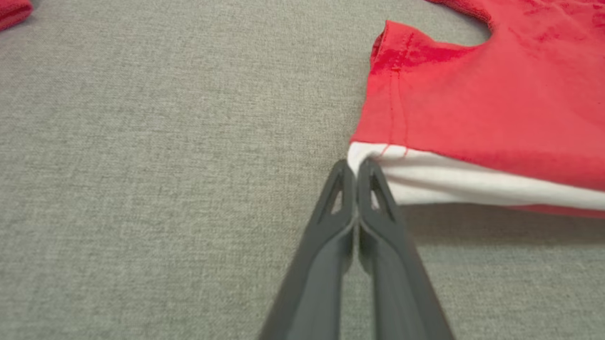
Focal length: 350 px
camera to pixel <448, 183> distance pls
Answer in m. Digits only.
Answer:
0.114
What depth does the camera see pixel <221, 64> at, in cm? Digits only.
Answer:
19.1
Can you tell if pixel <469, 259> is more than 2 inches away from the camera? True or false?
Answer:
true
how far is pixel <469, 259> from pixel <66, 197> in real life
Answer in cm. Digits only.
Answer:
15.9
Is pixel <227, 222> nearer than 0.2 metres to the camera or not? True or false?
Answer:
true
